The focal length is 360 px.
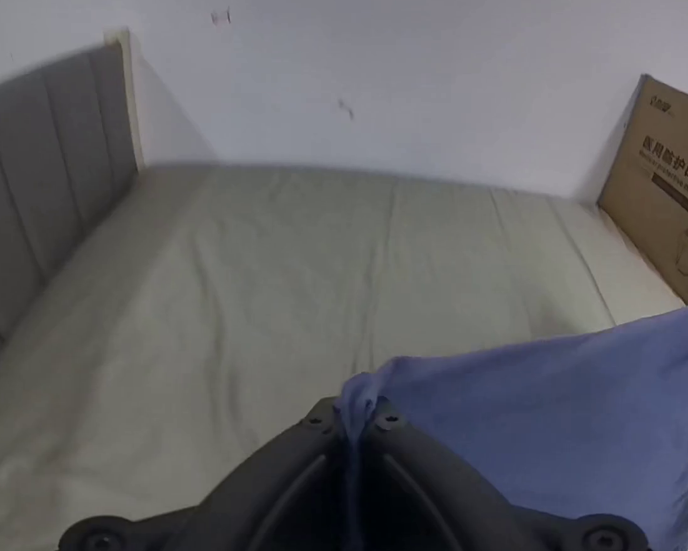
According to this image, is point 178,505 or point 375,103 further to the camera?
point 375,103

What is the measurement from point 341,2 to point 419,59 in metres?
0.239

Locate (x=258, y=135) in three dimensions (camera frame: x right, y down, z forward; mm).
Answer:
(-230, -371, 882)

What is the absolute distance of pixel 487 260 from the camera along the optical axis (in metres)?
0.685

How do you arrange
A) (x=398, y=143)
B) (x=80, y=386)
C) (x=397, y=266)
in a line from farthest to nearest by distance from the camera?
(x=398, y=143) > (x=397, y=266) > (x=80, y=386)

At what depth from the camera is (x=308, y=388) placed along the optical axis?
0.436 meters

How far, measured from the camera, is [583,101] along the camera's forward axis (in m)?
0.807

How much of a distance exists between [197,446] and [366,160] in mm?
809

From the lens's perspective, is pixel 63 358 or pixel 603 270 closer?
pixel 63 358

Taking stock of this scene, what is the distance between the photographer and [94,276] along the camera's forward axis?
1.756 feet

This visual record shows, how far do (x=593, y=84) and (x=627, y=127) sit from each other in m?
0.224

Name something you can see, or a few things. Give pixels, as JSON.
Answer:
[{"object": "cloth", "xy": [563, 417]}]

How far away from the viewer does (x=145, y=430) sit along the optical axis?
0.359 metres

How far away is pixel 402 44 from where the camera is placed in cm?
73.6

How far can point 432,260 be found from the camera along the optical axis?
26.16 inches

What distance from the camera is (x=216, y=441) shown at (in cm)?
36.6

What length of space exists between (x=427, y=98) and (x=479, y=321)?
60.1 cm

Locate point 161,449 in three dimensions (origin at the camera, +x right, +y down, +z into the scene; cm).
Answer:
(-20.9, 20.2, 34.6)
